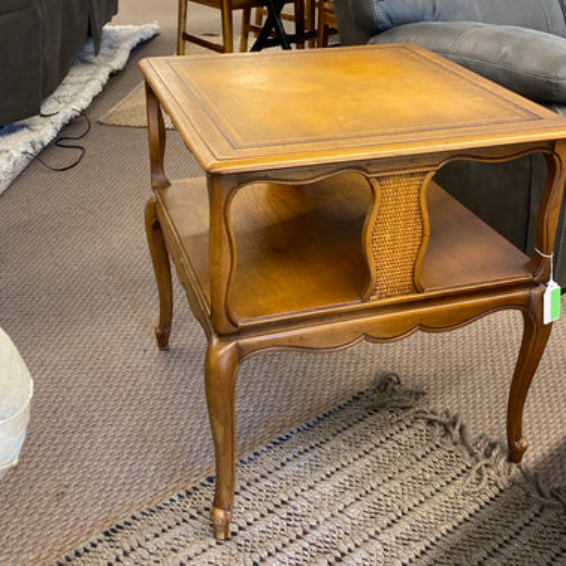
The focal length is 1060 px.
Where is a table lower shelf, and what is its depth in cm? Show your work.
Pixel: (323, 250)
Endpoints: (168, 241), (529, 262)
Size in pixels = sqrt((529 - 168)^2 + (262 - 241)^2) = 362 px
Actual size: about 63.1 cm
Distance = focal length * actual size / size in pixels = 1060 * 63.1 / 362 = 184.8 cm
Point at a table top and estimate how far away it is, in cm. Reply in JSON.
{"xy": [338, 106], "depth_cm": 176.5}
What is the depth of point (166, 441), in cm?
202.3
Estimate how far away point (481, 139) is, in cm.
167.2
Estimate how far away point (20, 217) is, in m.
2.838
